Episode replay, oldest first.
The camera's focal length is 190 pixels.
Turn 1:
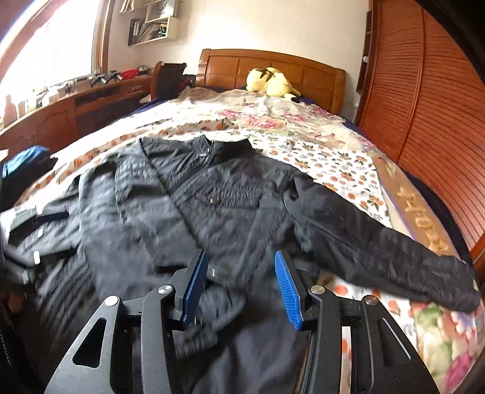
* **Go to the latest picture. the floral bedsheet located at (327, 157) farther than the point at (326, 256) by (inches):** 13.4
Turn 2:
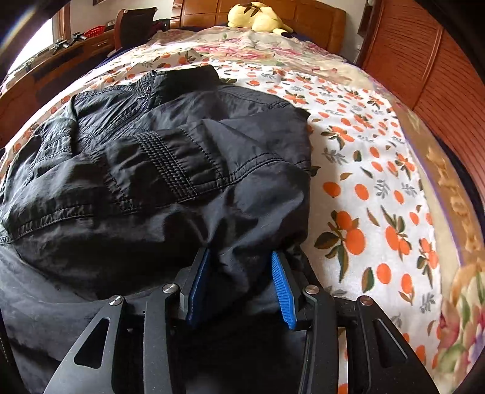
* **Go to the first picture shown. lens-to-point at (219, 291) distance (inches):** 6.8
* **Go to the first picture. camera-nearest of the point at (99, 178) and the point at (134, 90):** point at (99, 178)
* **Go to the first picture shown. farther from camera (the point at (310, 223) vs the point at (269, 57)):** point at (269, 57)
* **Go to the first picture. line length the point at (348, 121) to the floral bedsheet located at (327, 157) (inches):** 40.4
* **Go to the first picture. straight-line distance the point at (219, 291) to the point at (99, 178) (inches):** 14.1
